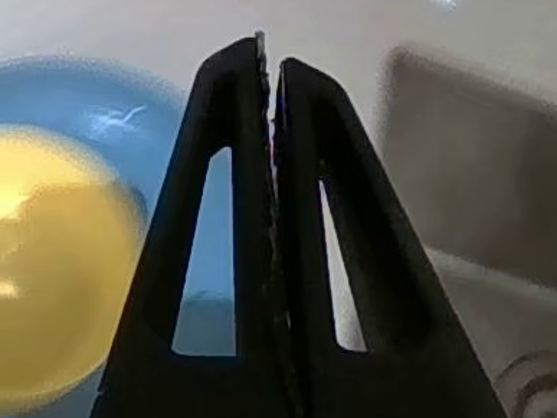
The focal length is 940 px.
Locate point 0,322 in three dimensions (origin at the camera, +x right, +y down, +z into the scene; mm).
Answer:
(-116, 47, 386)

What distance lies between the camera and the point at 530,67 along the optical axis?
59.2 centimetres

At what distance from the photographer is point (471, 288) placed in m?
0.755

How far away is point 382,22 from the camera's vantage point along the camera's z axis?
1.838ft

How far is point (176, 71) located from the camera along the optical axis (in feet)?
1.614

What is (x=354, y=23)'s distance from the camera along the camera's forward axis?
1.806 ft

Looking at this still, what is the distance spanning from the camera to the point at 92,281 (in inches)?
15.46

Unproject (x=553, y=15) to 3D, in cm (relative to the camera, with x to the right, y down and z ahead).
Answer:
(17.7, -12.7, 62.2)

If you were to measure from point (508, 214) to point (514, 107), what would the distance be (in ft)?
0.363

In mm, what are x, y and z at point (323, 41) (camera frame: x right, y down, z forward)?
(24, -97, 536)

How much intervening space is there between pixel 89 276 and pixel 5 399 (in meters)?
0.061

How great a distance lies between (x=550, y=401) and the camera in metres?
0.738

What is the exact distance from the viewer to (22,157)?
40.8cm

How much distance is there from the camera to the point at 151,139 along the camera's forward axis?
1.520 ft
